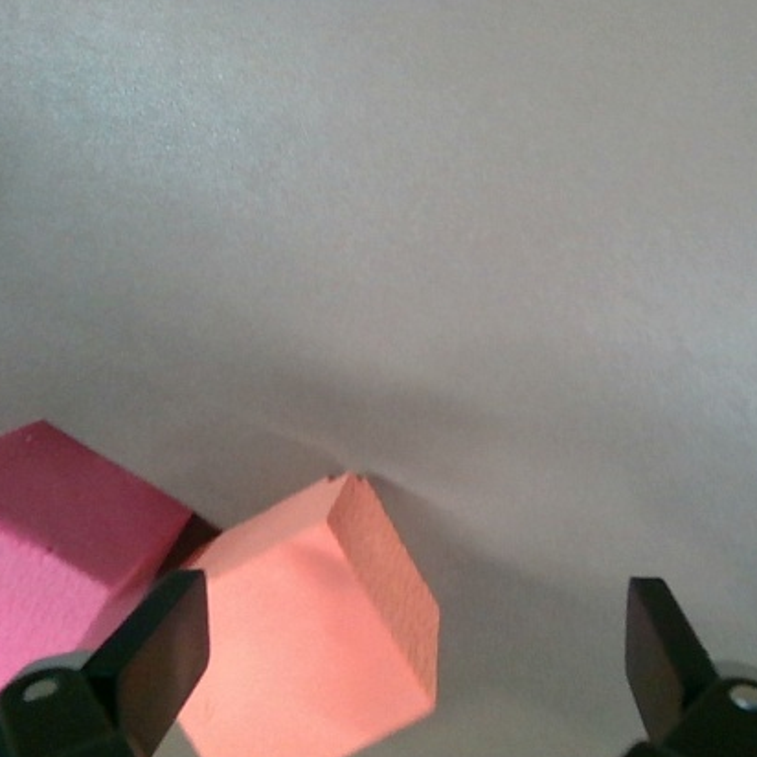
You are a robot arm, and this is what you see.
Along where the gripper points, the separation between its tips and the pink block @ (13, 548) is 1.9cm.
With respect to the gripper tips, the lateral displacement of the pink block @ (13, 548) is 10.6cm to the left.
